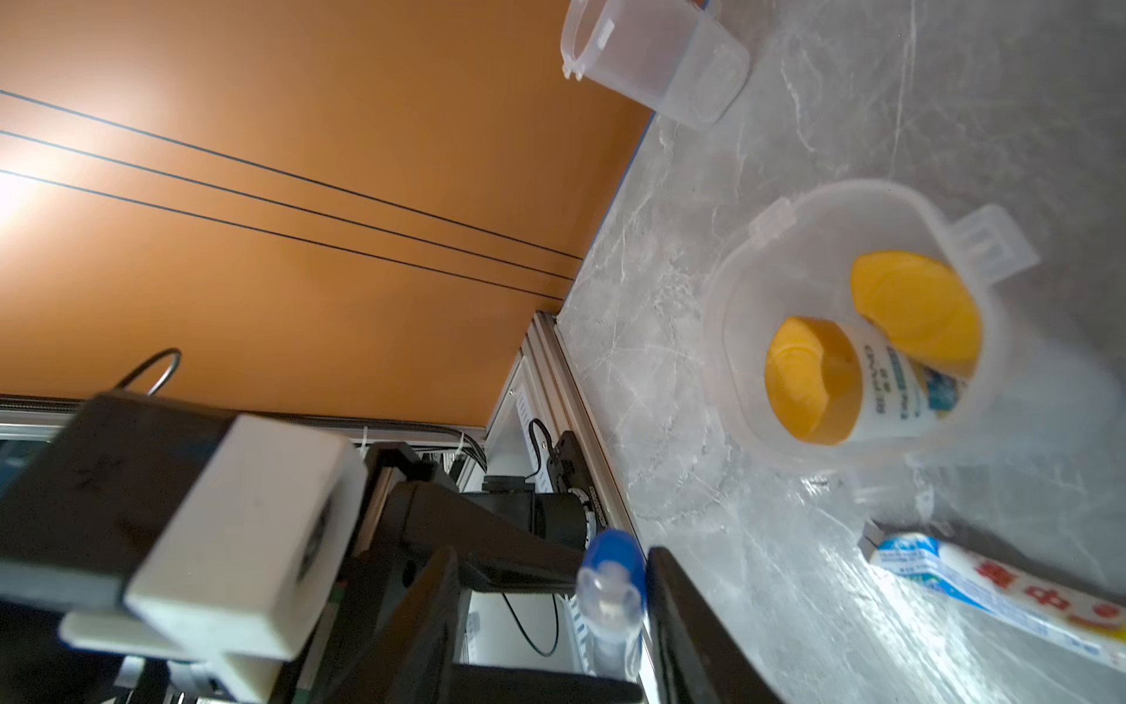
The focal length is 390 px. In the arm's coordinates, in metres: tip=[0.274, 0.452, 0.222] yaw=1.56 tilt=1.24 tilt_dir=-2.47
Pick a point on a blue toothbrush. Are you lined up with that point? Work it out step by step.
Blue toothbrush: at (609, 584)
Spot straight below the gripper: (553, 568)
Error right in the image ≈ 0.014 m
Error up in the image ≈ -0.001 m
Image right, in the arm's axes = (cos(yaw), sin(yaw)) = (cos(1.56), sin(1.56)) = (0.011, 1.000)
Image up, in the arm's axes = (-sin(yaw), cos(yaw)) = (-1.000, 0.011)
Move = error right × image right + error up × image up = 0.014 × (0.011, 1.000) + (-0.001) × (-1.000, 0.011) = (0.001, 0.014) m
New position = tip + move = (0.274, 0.452) + (0.001, 0.014) = (0.275, 0.466) m
Length of the move = √(0.001² + 0.014²) = 0.014 m
Lined up (within 0.02 m)? 0.014 < 0.02, so yes
